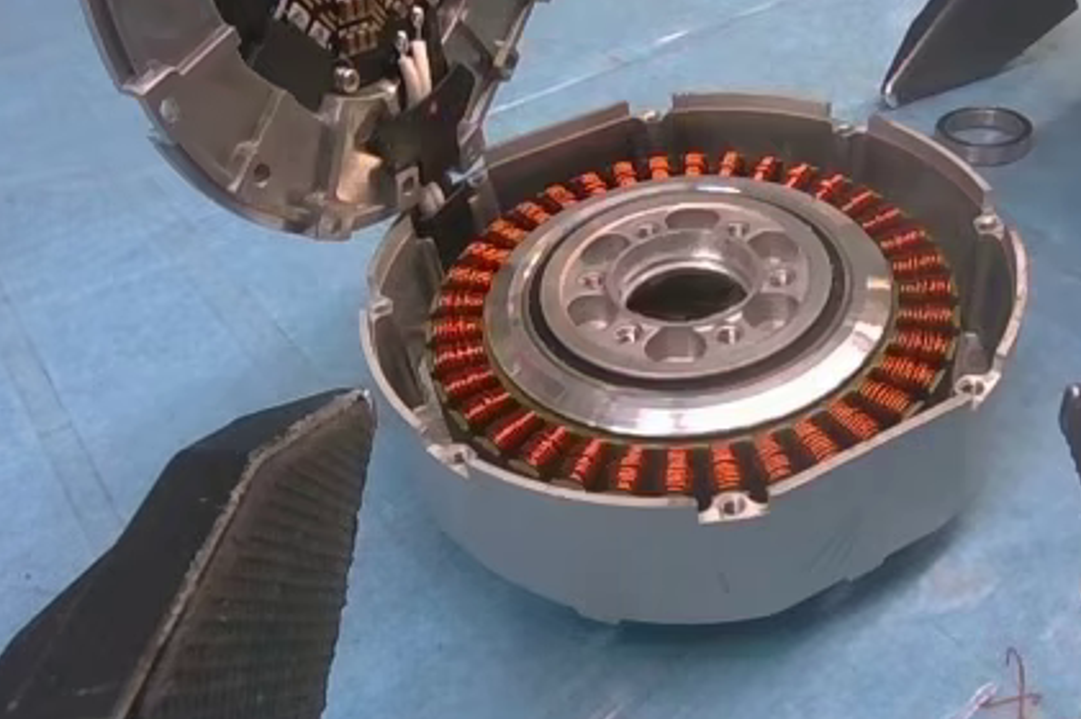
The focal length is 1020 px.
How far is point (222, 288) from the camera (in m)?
0.221
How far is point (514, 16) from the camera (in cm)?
17.1
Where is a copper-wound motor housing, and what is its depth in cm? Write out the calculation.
Pixel: (689, 363)
Edge pixels: (412, 464), (1016, 237)
Apparent size = sqrt((1016 - 412)**2 + (464 - 237)**2) = 645 px
Real size ~ 9.3 cm
Depth = focal length * real size / apparent size = 1020 * 9.3 / 645 = 14.7 cm
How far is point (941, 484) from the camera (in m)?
0.136
